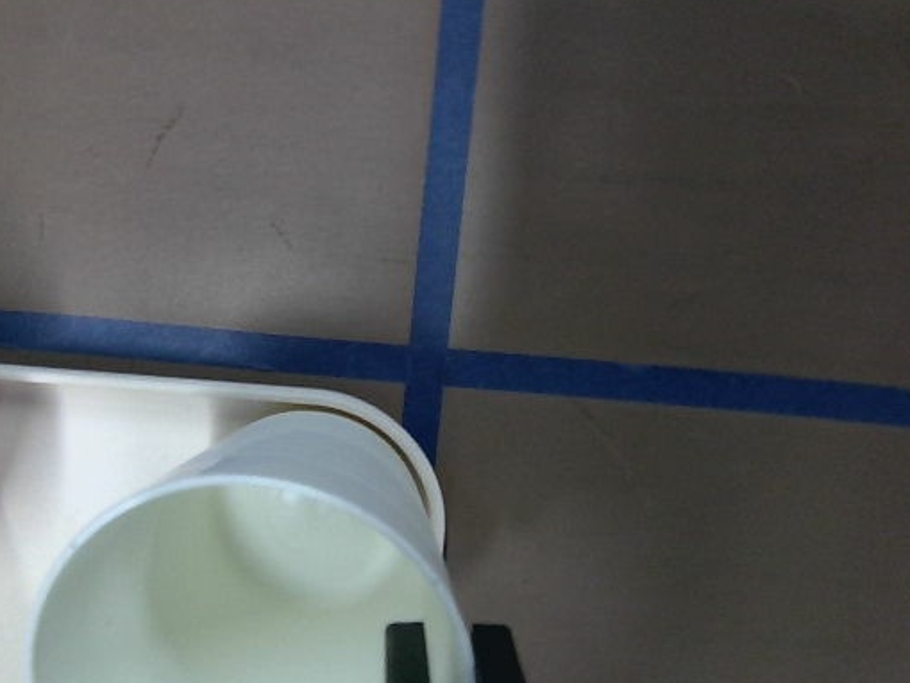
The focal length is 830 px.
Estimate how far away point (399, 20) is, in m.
0.194
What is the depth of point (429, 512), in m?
0.211
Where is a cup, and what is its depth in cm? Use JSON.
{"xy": [217, 612], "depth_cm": 20.5}
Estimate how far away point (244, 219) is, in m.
0.206
